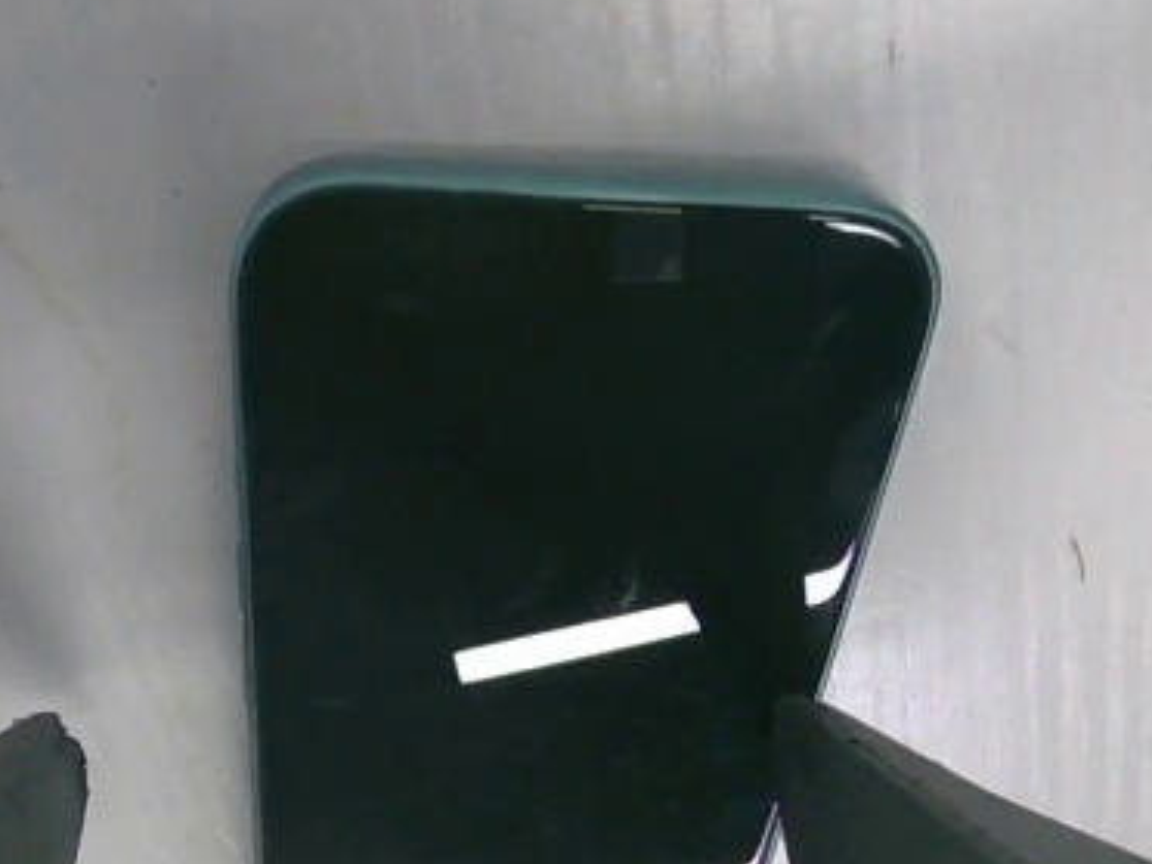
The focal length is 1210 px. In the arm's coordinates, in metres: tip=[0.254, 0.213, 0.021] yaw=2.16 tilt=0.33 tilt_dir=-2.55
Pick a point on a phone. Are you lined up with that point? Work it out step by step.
Phone: at (574, 416)
Spot straight below the gripper: (426, 724)
Gap right in the picture ≈ 0.016 m
Gap up in the picture ≈ 0.041 m
Picture right, in the arm's axes = (cos(yaw), sin(yaw)) = (cos(2.16), sin(2.16)) = (-0.556, 0.831)
Picture up, in the arm's axes = (-sin(yaw), cos(yaw)) = (-0.831, -0.556)
Move = gap right × picture right + gap up × picture up = 0.016 × (-0.556, 0.831) + 0.041 × (-0.831, -0.556) = (-0.043, -0.010) m
New position = tip + move = (0.254, 0.213) + (-0.043, -0.010) = (0.211, 0.203) m
Length of the move = √((-0.043)² + (-0.010)²) = 0.044 m
Lined up (within 0.02 m)? 0.044 ≥ 0.02, so no
